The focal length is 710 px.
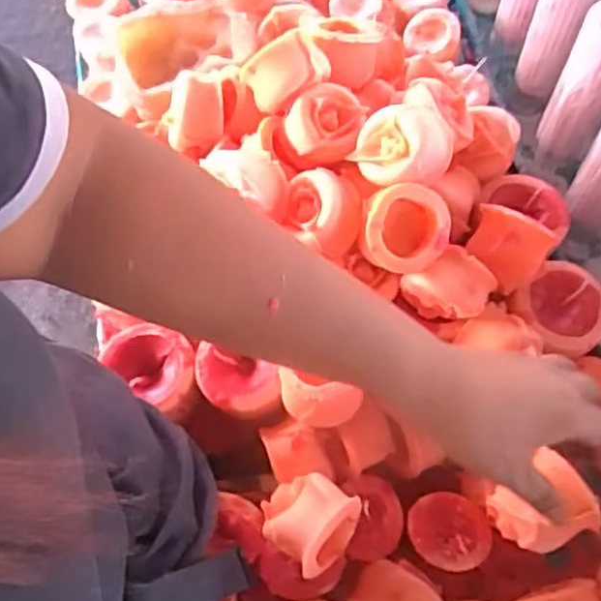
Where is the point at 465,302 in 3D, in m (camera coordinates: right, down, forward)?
(0.107, 0.001, 0.459)

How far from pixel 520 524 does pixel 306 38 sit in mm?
344

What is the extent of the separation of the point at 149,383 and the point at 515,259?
0.265 metres

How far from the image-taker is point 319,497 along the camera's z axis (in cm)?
42.8

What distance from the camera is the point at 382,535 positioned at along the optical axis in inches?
18.11

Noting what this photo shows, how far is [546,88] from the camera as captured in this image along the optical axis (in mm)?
580

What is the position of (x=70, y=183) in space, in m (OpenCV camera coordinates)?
(-0.095, -0.049, 0.296)

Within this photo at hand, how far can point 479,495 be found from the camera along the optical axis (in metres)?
0.471

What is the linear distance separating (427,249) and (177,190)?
19.7 centimetres

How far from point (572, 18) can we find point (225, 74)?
256 millimetres

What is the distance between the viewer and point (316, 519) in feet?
1.366

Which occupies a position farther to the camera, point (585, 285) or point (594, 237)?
point (594, 237)

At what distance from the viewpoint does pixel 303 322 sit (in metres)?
0.340

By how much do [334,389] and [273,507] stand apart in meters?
0.083

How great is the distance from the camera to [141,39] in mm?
584

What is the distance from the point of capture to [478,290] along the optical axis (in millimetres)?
457

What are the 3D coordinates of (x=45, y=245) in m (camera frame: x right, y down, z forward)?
(-0.110, -0.024, 0.308)

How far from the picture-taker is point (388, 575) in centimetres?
44.8

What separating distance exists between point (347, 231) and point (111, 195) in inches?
7.49
